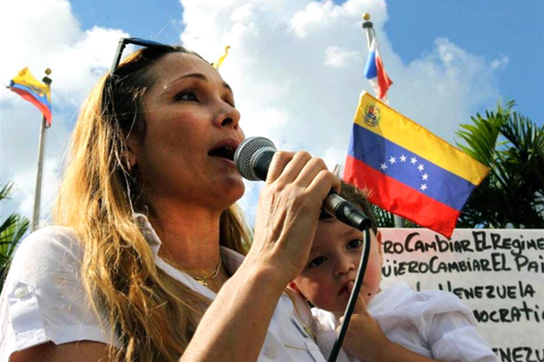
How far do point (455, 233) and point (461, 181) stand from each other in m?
1.76

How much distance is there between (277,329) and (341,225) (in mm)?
638

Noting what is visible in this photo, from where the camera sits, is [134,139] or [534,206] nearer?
[134,139]

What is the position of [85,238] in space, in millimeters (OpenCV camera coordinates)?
(-520, 161, 1719)

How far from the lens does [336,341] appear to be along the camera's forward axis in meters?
1.37

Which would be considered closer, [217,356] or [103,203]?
[217,356]

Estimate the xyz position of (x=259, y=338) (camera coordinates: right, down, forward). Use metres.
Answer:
(-0.03, 0.34, 1.31)

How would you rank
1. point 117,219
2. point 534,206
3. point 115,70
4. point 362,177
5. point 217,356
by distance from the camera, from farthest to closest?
point 534,206 > point 362,177 > point 115,70 > point 117,219 > point 217,356

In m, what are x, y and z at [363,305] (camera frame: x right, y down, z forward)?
(0.33, 0.44, 2.19)

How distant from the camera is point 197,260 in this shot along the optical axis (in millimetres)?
2125

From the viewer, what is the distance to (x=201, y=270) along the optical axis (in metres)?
2.12

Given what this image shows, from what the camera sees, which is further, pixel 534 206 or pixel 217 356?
pixel 534 206

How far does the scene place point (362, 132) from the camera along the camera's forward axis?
6145mm

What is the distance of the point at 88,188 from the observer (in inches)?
79.7

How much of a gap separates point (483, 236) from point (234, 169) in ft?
9.14

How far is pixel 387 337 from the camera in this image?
7.54 ft

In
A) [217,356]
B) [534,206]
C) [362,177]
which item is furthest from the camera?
[534,206]

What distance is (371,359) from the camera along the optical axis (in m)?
2.13

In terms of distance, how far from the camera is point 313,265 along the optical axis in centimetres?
239

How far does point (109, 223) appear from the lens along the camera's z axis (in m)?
1.83

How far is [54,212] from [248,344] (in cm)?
109

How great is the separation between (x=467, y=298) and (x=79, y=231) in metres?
3.05

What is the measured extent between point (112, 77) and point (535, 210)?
905 centimetres
